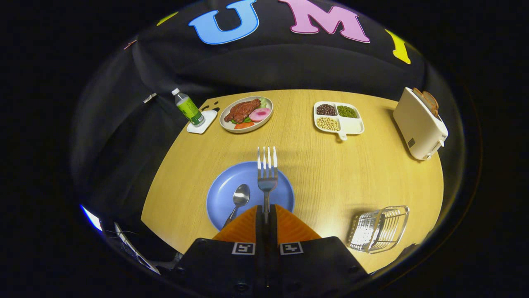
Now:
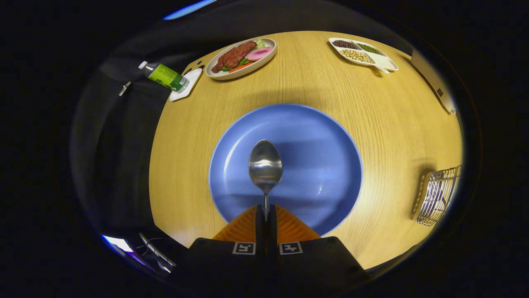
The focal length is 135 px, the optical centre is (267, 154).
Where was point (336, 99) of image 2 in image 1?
[296, 161]
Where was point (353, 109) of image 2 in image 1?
[305, 170]
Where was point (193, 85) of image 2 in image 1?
[207, 125]
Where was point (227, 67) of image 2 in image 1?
[235, 121]
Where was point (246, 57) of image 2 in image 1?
[250, 116]
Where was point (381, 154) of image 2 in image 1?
[316, 199]
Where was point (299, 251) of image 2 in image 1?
on the gripper
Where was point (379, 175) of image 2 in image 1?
[311, 213]
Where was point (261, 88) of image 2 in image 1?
[253, 146]
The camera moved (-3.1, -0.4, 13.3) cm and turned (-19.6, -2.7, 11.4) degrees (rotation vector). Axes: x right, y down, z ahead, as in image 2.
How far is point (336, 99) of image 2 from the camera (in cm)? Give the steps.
In image 1: (296, 161)
Lens distortion: too large to triangulate
Estimated depth ≈ 17.7 cm
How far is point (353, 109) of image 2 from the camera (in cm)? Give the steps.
In image 1: (305, 170)
Lens distortion: too large to triangulate
Estimated depth ≈ 16.4 cm
